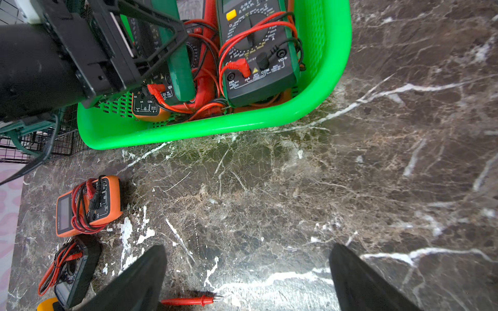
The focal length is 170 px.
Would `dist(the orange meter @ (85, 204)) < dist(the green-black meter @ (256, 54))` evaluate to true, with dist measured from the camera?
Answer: No.
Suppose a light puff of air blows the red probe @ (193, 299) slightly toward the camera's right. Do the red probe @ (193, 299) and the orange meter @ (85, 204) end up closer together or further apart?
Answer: Further apart.
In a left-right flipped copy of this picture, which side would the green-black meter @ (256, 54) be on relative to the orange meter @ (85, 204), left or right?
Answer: Left.
